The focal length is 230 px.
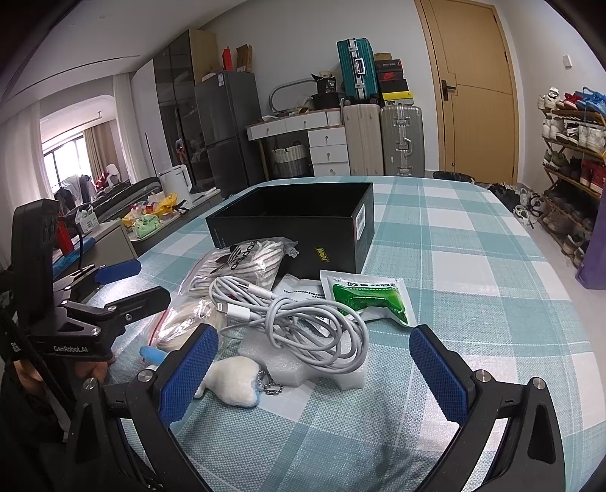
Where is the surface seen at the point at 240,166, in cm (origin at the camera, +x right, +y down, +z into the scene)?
(-78.2, -102.5, 222.6)

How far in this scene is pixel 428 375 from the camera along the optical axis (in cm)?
8.2

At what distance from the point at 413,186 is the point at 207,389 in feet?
1.774

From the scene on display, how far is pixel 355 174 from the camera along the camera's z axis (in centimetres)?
190.9

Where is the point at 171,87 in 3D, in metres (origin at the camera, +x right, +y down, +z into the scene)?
(-1.804, -2.219, 1.874)

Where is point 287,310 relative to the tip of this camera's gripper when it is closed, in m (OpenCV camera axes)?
(-0.017, -0.009, 0.004)

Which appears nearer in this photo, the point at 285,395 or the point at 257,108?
the point at 285,395

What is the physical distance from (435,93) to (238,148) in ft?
6.767

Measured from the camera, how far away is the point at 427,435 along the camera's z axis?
0.096 meters

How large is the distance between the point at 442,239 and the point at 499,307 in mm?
137

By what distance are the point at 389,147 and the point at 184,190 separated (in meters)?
1.532

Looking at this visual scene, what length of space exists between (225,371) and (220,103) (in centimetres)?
260.1

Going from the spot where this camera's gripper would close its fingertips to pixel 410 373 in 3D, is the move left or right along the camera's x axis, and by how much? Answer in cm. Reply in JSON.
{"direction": "right", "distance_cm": 6.4}

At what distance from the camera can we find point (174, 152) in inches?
98.17

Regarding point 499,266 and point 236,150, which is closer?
point 499,266

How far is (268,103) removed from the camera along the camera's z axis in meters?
2.122

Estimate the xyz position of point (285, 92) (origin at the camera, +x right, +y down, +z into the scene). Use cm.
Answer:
(-30.9, -180.6, 195.8)

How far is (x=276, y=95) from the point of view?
2.012 metres

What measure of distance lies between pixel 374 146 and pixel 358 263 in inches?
71.61

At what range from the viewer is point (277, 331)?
139 millimetres

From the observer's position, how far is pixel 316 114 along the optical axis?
5.607 feet

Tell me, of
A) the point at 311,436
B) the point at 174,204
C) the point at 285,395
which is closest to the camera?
the point at 311,436

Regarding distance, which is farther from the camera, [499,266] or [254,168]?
[254,168]

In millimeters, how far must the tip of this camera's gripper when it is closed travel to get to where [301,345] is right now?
15

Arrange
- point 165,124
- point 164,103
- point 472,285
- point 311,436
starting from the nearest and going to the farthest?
point 311,436, point 472,285, point 164,103, point 165,124

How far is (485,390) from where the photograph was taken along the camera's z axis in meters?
0.053

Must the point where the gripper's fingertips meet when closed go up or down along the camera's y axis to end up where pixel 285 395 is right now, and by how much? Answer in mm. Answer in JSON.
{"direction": "down", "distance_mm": 51}
